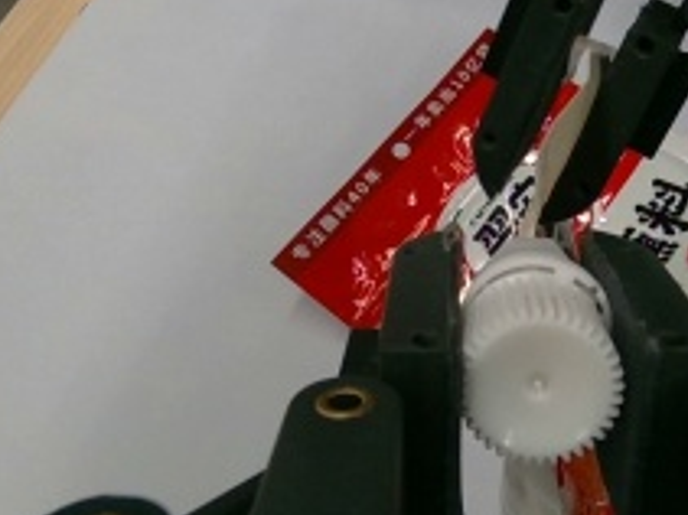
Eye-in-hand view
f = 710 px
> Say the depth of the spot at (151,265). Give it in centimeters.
I'd say 36.3cm.
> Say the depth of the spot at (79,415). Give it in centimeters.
I'd say 33.6cm.
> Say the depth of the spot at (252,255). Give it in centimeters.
I'd say 34.7cm.
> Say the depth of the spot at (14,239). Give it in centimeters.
I'd say 39.9cm.
